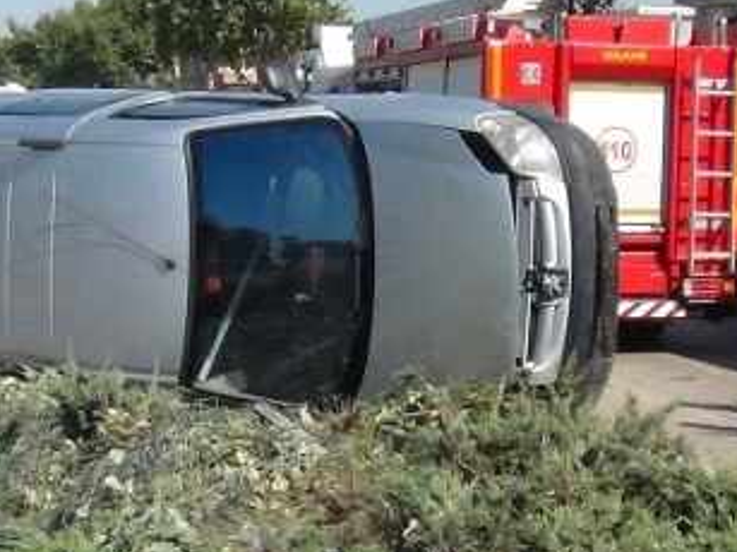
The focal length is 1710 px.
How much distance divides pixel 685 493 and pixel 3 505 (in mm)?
2341

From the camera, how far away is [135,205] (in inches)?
302

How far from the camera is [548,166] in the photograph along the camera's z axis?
24.1ft

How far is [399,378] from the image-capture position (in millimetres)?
7289

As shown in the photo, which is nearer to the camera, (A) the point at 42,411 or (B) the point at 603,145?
(A) the point at 42,411

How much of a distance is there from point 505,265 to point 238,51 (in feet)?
108

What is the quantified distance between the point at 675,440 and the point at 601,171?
1.60m

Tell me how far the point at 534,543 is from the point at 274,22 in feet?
112

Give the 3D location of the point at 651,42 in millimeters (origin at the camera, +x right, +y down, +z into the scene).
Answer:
(2109, -1739, 12813)

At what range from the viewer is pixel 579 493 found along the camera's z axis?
586 centimetres

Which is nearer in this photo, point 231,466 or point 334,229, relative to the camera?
point 231,466

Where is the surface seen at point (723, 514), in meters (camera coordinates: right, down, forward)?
(1.18, 0.79, 5.64)

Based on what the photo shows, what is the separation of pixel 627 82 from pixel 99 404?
691 cm

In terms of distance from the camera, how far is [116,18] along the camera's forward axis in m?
56.7

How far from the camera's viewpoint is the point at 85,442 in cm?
672

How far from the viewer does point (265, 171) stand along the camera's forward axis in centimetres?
763

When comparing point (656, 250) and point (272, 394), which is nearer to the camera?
point (272, 394)

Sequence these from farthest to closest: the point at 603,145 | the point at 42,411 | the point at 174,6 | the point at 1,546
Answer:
the point at 174,6
the point at 603,145
the point at 42,411
the point at 1,546

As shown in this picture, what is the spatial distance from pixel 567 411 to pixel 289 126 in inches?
77.6

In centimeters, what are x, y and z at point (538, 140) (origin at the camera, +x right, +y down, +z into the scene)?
(74, -59, 743)

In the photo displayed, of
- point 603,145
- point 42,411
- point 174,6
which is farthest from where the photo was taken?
point 174,6

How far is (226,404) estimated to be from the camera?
7.57 m

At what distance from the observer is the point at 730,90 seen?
12.9m
